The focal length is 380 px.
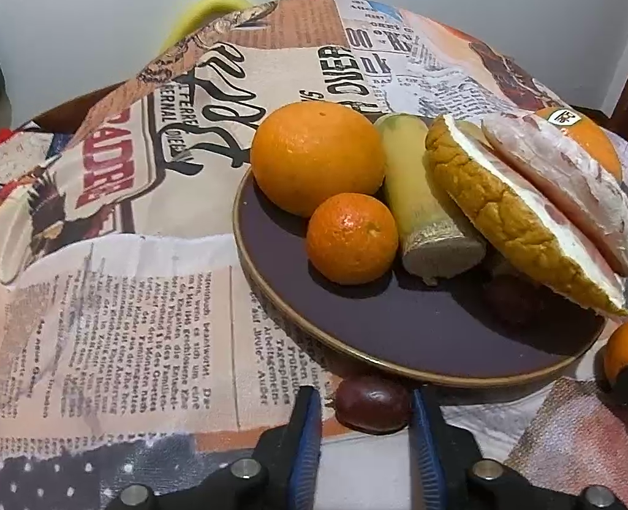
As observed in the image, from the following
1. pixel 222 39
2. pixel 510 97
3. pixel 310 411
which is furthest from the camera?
pixel 222 39

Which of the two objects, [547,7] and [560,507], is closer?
[560,507]

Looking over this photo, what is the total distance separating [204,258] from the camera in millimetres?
168

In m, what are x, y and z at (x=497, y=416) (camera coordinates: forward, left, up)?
(0.115, -0.065, -0.057)

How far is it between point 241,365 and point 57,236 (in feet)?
0.455

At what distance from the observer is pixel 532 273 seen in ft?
0.369

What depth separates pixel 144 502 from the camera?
0.061m

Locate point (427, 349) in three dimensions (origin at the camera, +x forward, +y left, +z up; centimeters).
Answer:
(12.7, -4.0, -3.4)

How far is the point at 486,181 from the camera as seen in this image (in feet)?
0.389

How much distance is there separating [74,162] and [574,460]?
0.326 m

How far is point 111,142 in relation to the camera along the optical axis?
0.242 m

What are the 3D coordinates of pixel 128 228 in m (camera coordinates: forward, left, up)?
(0.171, 0.092, 0.015)

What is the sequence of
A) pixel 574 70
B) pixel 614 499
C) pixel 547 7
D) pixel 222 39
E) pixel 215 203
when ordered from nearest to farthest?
1. pixel 614 499
2. pixel 215 203
3. pixel 222 39
4. pixel 547 7
5. pixel 574 70

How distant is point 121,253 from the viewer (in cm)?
16.1

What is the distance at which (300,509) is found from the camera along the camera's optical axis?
0.070m

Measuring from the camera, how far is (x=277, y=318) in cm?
14.5

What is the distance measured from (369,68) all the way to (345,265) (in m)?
0.338

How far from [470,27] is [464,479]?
5.746 feet

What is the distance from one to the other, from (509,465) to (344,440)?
0.058 m

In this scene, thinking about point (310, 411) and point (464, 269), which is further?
point (464, 269)

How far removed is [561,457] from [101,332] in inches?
7.28

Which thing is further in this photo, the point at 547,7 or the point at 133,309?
the point at 547,7

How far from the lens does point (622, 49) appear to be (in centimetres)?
138.9
